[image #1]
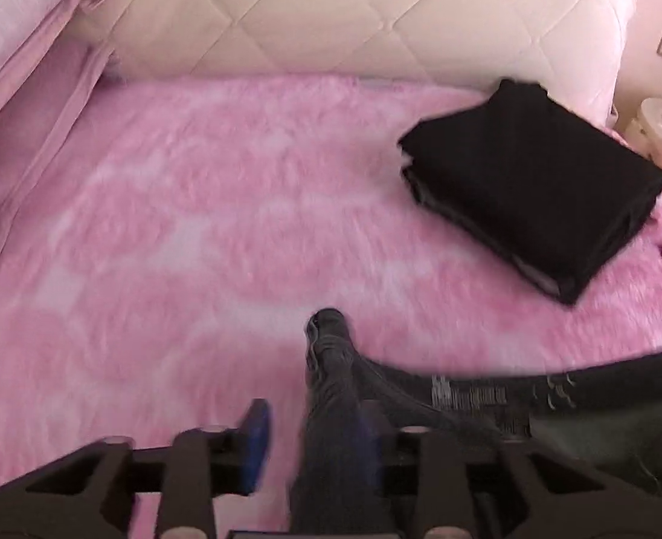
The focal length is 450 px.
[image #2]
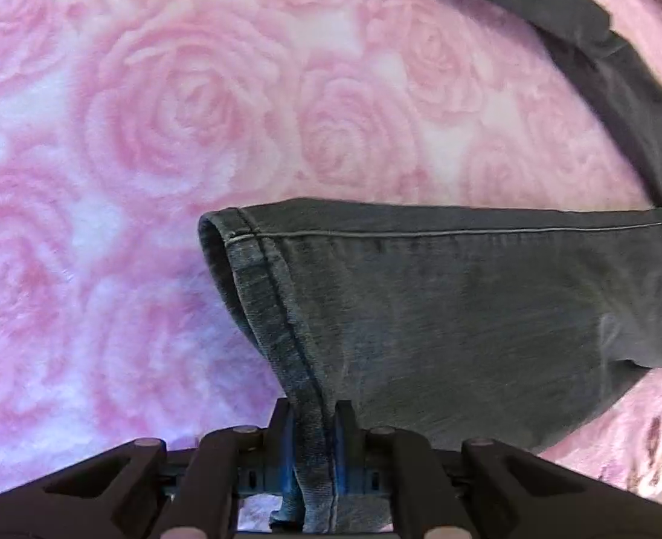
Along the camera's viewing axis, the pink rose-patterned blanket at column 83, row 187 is 23 centimeters out.
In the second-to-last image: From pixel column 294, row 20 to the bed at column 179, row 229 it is 36 centimeters.
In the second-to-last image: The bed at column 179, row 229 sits 41 centimeters from the camera.
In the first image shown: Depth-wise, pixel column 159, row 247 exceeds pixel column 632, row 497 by 34 centimeters.
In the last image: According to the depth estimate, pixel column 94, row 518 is 6 centimeters from the camera.
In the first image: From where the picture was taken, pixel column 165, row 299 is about 36 centimeters away.
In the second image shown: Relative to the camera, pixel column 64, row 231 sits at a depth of 22 centimeters.
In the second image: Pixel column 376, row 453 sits 11 centimeters from the camera.
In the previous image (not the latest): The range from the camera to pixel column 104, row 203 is 44 centimeters.
